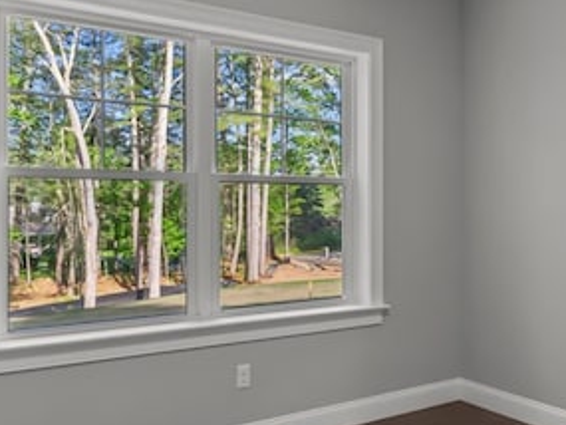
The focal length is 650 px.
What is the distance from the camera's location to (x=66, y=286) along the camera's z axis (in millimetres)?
3117

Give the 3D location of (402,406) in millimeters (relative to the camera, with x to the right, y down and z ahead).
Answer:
(732, 1179, 3832)

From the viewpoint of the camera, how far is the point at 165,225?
131 inches

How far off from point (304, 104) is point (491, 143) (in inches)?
46.8

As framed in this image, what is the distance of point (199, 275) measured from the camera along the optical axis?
3357mm

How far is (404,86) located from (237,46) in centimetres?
105

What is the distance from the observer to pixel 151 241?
3.30 m

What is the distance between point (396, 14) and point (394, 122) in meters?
0.65

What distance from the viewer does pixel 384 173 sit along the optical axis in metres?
3.82

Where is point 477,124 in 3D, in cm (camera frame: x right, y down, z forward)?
(125, -56, 400)

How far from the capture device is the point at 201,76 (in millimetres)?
3384

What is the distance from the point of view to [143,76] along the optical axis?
3291mm

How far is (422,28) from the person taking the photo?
156 inches

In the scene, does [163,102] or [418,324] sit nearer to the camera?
[163,102]

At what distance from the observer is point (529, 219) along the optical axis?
11.9 ft

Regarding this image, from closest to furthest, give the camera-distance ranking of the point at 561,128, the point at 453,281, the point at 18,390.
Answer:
1. the point at 18,390
2. the point at 561,128
3. the point at 453,281

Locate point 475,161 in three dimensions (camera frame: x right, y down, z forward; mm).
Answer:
(1240, -325, 4012)

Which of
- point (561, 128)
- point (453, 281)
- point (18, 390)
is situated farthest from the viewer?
point (453, 281)

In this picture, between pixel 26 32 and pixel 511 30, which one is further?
pixel 511 30

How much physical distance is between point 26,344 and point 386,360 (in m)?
1.96

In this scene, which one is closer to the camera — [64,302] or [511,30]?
[64,302]

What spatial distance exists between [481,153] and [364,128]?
79 centimetres

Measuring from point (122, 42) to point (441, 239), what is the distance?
7.14 ft
